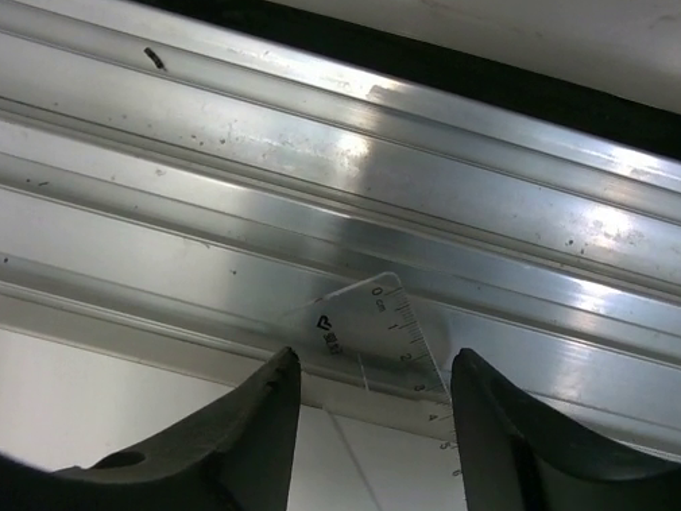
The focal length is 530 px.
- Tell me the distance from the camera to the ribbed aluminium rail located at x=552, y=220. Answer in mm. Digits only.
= 149
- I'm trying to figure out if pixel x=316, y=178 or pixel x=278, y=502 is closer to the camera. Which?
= pixel x=278, y=502
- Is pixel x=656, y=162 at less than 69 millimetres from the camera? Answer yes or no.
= No
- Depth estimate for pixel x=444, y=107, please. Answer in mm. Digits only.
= 148
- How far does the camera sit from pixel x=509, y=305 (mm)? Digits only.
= 150
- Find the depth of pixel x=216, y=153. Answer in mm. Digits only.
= 154
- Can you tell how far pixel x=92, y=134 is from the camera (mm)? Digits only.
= 152
